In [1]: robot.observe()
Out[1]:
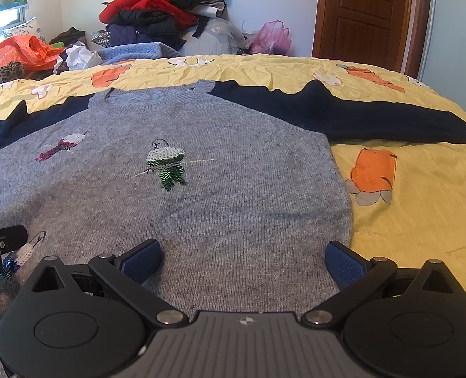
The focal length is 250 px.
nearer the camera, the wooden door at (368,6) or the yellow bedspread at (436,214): the yellow bedspread
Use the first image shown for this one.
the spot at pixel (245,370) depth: 0.041 m
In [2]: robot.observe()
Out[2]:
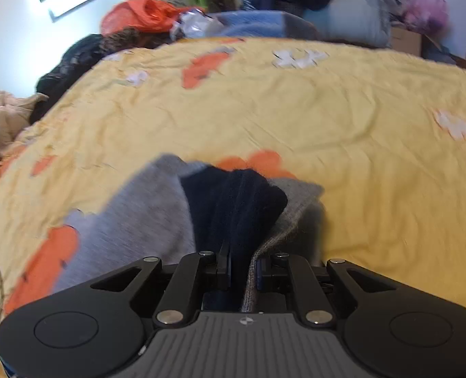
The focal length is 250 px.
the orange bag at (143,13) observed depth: 0.776 m
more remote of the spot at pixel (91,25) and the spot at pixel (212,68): the spot at pixel (91,25)
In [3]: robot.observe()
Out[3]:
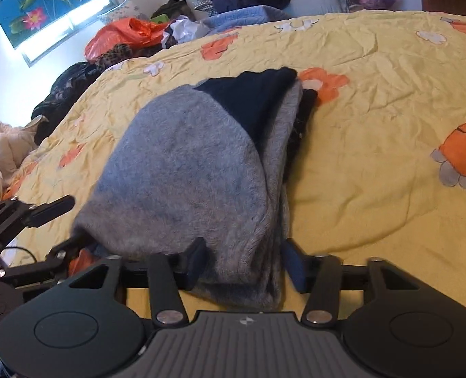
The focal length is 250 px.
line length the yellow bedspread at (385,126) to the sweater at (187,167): 0.185 m
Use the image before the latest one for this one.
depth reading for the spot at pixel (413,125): 0.249 m
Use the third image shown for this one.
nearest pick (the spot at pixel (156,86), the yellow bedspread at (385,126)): the yellow bedspread at (385,126)
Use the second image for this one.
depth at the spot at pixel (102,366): 0.038 m
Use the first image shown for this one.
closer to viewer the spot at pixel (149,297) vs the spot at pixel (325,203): the spot at pixel (149,297)
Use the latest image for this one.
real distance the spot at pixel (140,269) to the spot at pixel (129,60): 0.857 m
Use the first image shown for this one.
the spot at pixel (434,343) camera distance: 0.035 m
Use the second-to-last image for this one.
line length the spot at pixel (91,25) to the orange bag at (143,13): 1.385 m
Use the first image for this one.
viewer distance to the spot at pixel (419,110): 0.316 m
